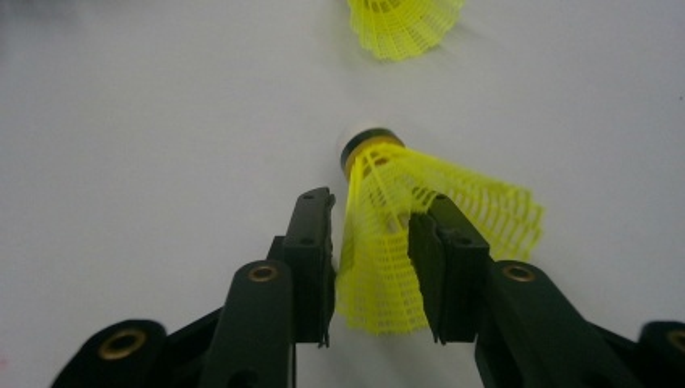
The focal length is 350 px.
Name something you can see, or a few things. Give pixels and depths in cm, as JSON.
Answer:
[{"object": "yellow shuttlecock", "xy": [375, 267], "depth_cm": 10.6}]

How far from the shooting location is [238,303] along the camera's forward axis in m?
0.061

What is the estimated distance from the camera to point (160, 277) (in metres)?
0.140

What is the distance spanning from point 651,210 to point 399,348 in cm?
11.6

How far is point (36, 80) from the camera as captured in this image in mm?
212

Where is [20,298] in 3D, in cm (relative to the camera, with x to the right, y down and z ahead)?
(-12.9, 4.2, 14.0)

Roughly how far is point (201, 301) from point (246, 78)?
125mm

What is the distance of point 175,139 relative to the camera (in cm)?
17.8

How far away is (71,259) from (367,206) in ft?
0.429

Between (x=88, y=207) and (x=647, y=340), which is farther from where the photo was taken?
(x=88, y=207)

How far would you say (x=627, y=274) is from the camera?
12.8 centimetres

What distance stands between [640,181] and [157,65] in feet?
0.842

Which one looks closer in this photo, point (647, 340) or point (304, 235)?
point (647, 340)

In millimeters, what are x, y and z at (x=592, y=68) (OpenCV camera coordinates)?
(133, -66, 185)

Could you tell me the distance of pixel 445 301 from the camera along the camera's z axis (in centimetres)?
7.4

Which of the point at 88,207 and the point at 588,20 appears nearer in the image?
the point at 88,207

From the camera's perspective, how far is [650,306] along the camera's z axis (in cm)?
12.2

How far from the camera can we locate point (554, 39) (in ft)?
0.653
